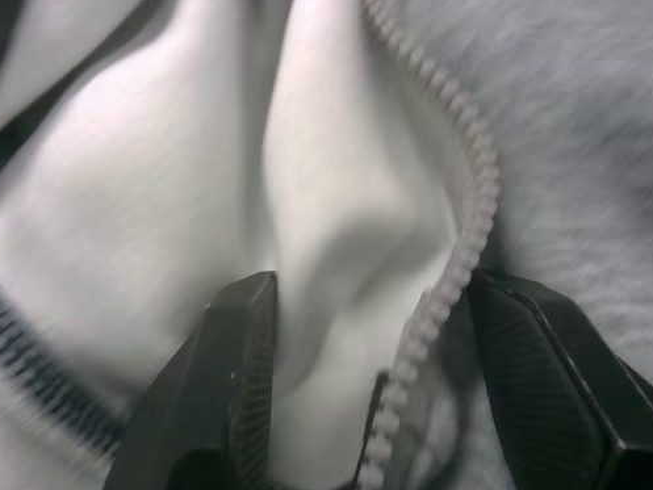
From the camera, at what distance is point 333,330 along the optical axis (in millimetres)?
94

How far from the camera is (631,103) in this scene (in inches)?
3.26

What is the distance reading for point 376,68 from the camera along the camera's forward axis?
0.102 m

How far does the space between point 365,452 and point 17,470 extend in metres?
0.053

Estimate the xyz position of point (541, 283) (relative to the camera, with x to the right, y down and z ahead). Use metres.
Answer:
(0.037, 0.007, 0.089)

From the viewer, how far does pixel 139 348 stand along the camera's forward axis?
83mm

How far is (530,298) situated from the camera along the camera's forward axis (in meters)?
0.077

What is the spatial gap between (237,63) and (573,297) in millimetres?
74

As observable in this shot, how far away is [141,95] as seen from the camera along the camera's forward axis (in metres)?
0.090

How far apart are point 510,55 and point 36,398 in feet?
0.320

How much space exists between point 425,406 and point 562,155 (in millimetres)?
49

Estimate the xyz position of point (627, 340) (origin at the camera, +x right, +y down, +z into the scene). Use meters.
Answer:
(0.048, 0.015, 0.082)

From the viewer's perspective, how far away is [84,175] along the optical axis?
0.283 feet

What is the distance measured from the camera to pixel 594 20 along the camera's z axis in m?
0.090

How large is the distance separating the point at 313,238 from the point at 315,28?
0.042 m

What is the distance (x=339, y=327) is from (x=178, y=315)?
0.028m

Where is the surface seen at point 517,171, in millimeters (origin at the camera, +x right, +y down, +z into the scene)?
(34, -13, 93)

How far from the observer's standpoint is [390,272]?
0.094 m
